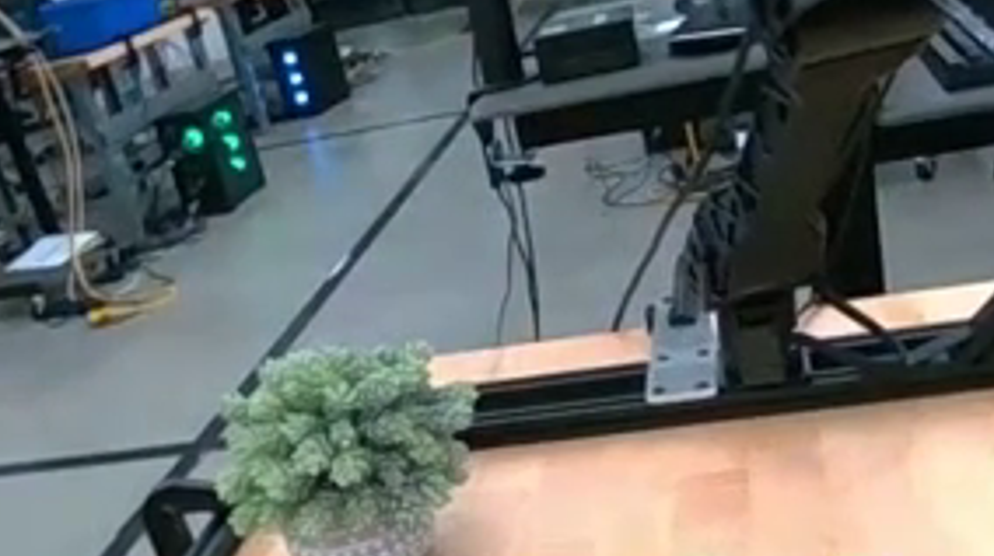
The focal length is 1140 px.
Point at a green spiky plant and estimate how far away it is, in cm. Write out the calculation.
Pixel: (348, 456)
Endpoints: (230, 446), (458, 437)
Apparent size = sqrt((458 - 230)^2 + (446 - 437)^2) = 228 px
Real size ≈ 13.1 cm
Depth = focal length * real size / apparent size = 1140 * 13.1 / 228 = 65.5 cm
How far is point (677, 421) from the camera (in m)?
0.81
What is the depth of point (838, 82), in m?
0.53
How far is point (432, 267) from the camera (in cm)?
404.7
